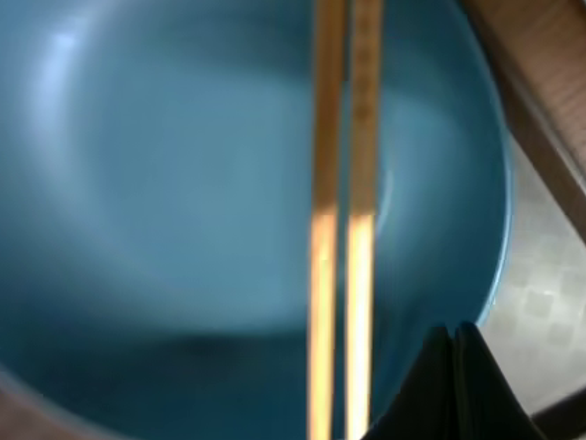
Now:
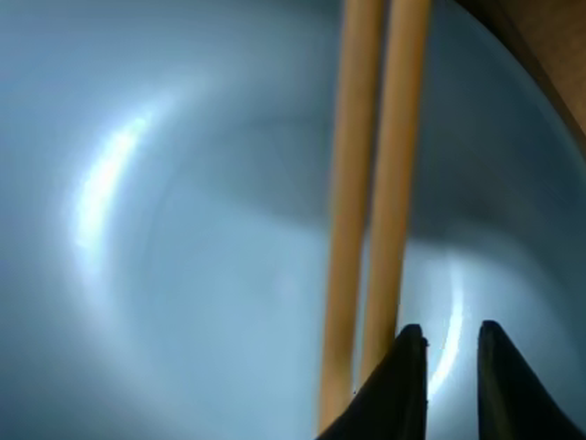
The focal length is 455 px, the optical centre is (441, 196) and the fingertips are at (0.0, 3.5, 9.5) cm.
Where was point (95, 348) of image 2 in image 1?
[70, 236]
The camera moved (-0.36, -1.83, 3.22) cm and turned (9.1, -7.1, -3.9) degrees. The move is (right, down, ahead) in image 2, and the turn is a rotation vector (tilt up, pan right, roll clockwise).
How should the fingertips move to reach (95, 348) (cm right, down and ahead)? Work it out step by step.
In image 1: (70, 236)
Lens distortion: small
Without the rotation = (70, 236) rotated by (-9.1, 7.1, 3.9) degrees = (145, 282)
Disparity in y = 282 - 348 = -66 px
Pixels from centre = 282 - 196 = 86 px
Depth = (focal length × move down - pixels from centre × move ahead) / disparity = (455 × (-1.83) - 86 × 3.22) / (-66) = (-832.65 - 276.92) / (-66) = -1109.57 / (-66) = 16.8 cm
Right of the camera ≈ -13.0 cm
Down from the camera ≈ 5.7 cm
From the fingertips = (right, down, depth) - fingertips = (-13.0, 5.7, 16.8) - (0.0, 3.5, 9.5) = (-13.0, 2.2, 7.3) cm
If I closed now, would that point be between the fingertips? no
